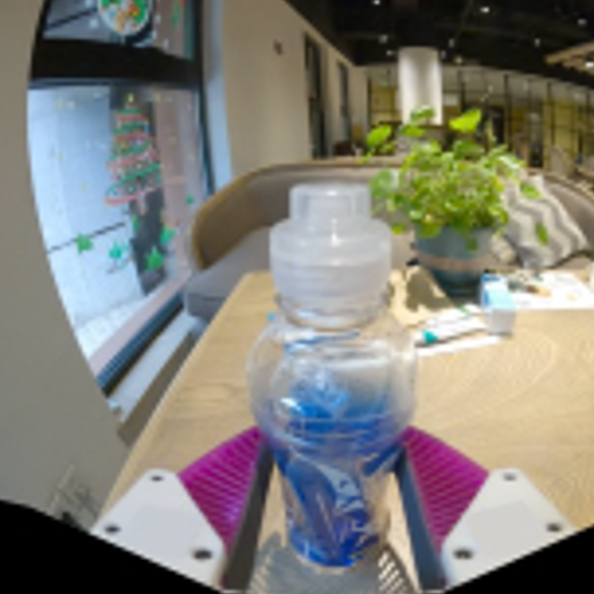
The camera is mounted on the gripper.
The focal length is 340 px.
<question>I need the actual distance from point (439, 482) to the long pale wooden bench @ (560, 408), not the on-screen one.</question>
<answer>Straight line: 30 centimetres.</answer>
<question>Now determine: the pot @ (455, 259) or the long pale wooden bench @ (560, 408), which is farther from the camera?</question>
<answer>Farther: the pot</answer>
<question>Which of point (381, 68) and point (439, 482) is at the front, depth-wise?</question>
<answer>Point (439, 482) is nearer.</answer>
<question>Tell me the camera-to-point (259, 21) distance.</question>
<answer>About 185 centimetres.</answer>
